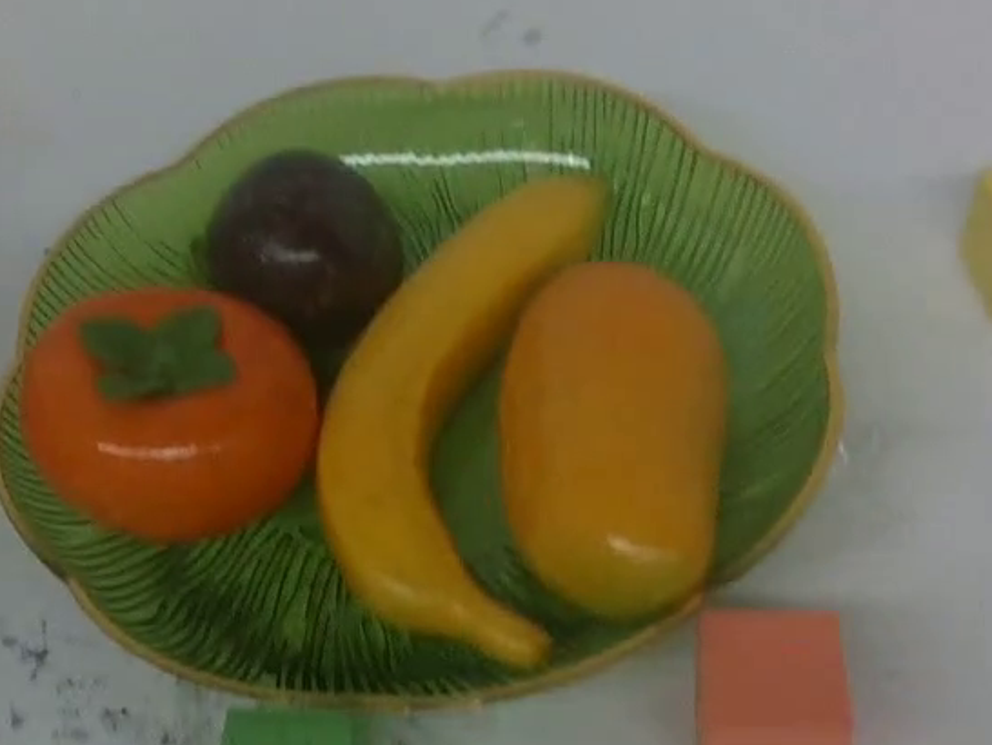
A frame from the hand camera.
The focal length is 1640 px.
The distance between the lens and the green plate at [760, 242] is 50.0cm.
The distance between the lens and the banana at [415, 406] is 47.9cm.
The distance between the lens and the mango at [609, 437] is 43.5cm.
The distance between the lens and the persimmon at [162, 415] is 45.8cm.
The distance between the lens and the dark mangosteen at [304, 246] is 49.8cm.
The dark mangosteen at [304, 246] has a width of 5.8cm.
